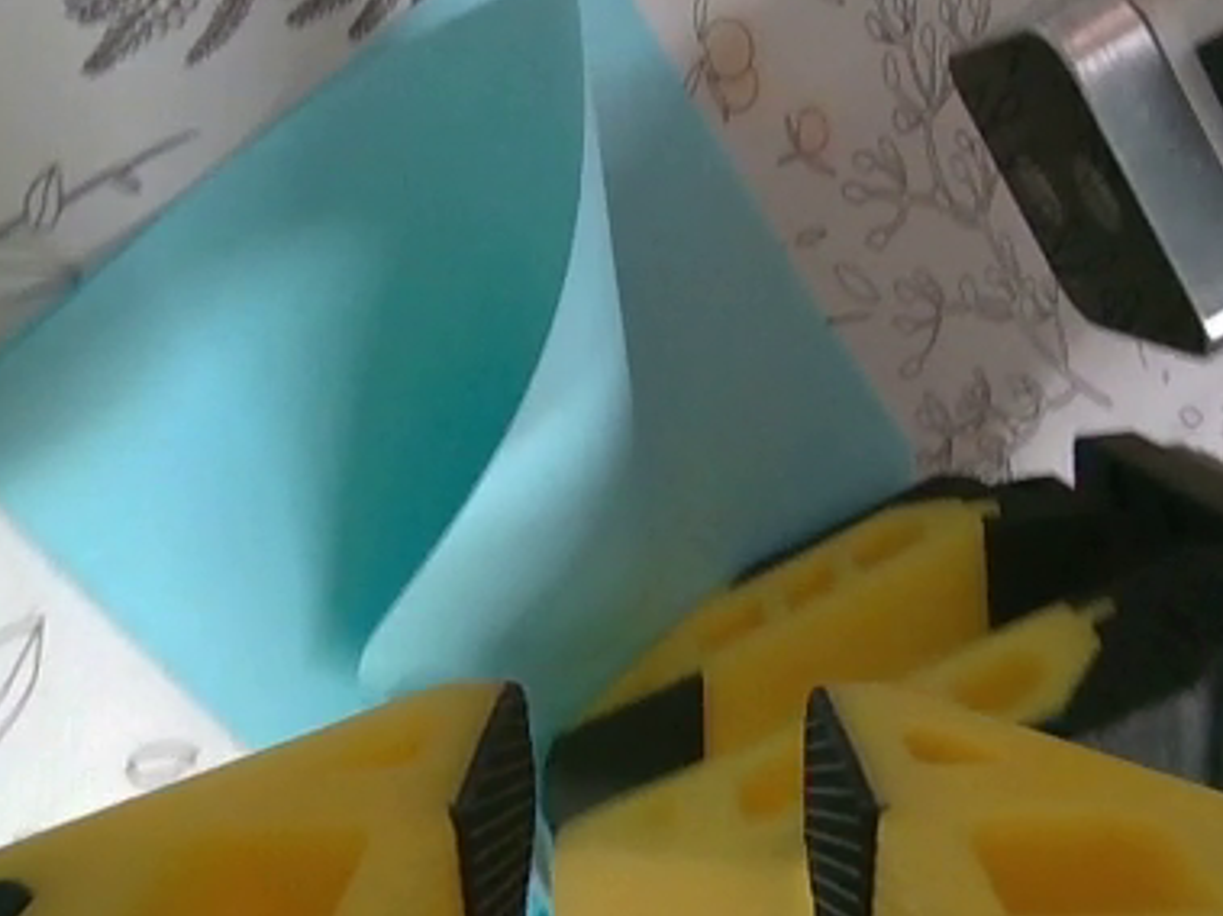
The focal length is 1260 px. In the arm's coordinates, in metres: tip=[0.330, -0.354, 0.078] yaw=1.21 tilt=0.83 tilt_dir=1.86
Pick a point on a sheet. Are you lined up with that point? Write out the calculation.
Sheet: pixel (311, 375)
Going straight down, the gripper lands at: (307, 596)
Gap right in the image ~ 0.000 m
Gap up in the image ~ 0.025 m
Image right, in the arm's axes = (cos(yaw), sin(yaw)) = (cos(1.21), sin(1.21)) = (0.353, 0.936)
Image up, in the arm's axes = (-sin(yaw), cos(yaw)) = (-0.936, 0.353)
Move = gap right * image right + gap up * image up = 0.000 * (0.353, 0.936) + 0.025 * (-0.936, 0.353) = (-0.023, 0.009) m
New position = tip + move = (0.330, -0.354) + (-0.023, 0.009) = (0.307, -0.345) m
Distance to move = sqrt((-0.023)**2 + 0.009**2) = 0.025 m
Lined up (within 0.02 m)? 0.025 >= 0.02, so no
